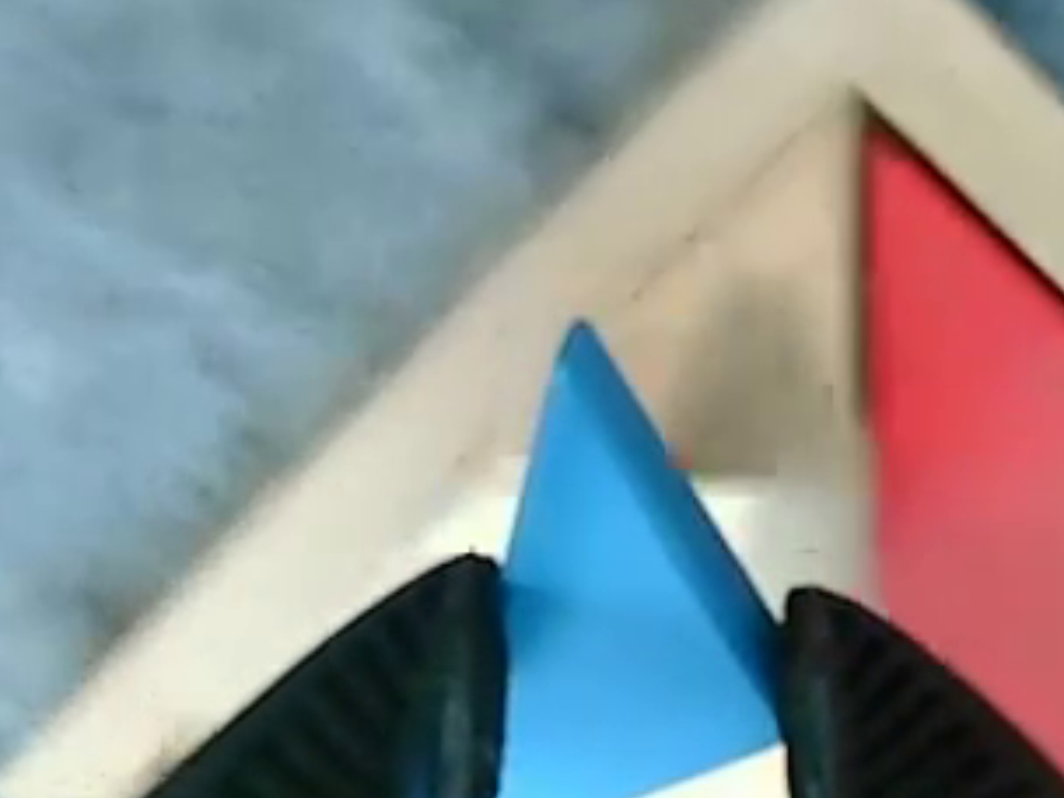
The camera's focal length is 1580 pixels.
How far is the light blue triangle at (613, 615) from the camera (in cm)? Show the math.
True size ≈ 2.1 cm
Opposite edges: (505, 591), (774, 653)
Size in the image = √((774 − 505)² + (653 − 591)²) = 276 px
Distance = focal length × true size / size in the image = 1580 × 2.1 / 276 = 12.0 cm
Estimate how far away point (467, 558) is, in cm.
12.0
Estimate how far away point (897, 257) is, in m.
0.125
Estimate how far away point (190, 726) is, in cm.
15.4
